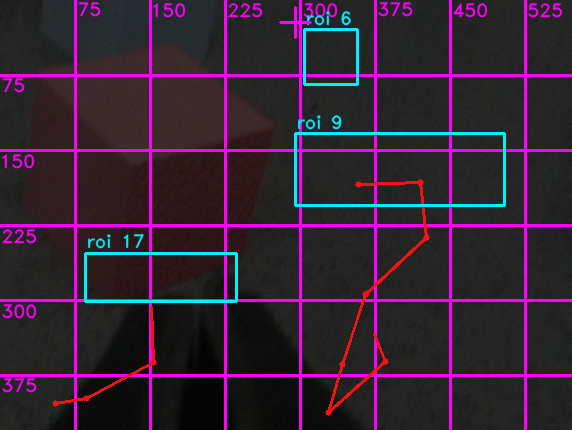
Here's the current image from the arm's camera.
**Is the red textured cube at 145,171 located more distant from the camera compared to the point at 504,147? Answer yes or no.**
No.

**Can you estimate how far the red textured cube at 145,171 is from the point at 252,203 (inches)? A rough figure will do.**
Somewhere around 2 inches.

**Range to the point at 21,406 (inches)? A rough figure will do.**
Looks like 12 inches.

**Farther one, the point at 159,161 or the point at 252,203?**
The point at 252,203 lies farther out.

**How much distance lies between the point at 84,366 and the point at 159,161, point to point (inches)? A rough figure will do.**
The distance is about 3 inches.

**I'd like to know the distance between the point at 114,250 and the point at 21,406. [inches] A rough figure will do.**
Straight line: 2 inches.

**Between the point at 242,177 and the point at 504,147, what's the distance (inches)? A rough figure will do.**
It's about 7 inches.

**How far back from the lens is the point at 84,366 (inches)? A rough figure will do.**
Approximately 12 inches.

